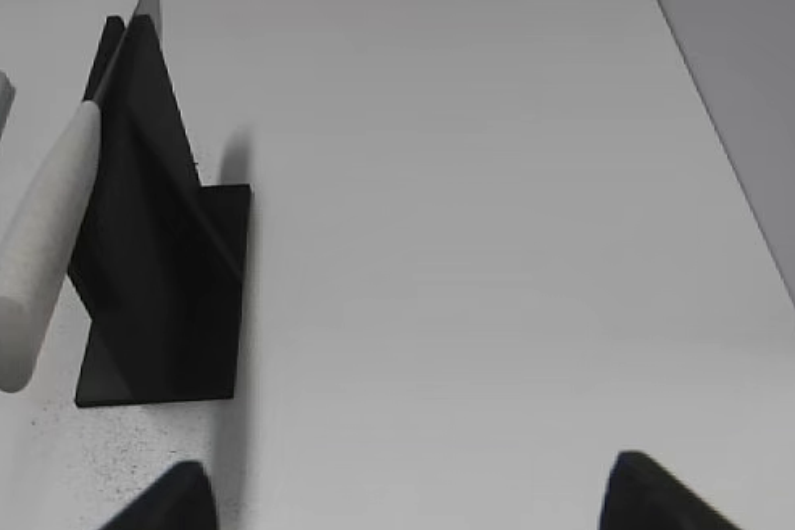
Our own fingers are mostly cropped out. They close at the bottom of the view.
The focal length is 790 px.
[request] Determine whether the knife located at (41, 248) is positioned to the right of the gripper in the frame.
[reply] no
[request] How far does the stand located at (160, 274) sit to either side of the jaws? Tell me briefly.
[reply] 11.6 cm left, more or less.
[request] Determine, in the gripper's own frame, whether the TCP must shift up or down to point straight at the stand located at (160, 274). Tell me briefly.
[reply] The gripper should go down.
